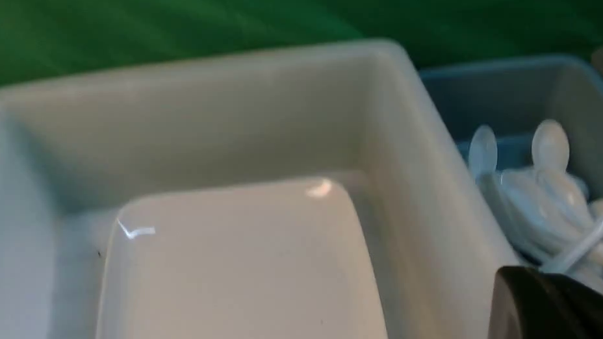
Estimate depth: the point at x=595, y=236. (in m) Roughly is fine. 0.53 m
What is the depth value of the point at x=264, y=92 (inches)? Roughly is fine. 22 in
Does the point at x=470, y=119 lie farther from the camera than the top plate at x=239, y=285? Yep
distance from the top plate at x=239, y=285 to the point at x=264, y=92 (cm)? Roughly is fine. 18 cm
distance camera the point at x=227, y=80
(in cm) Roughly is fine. 56 cm
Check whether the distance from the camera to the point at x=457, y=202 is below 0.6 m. Yep
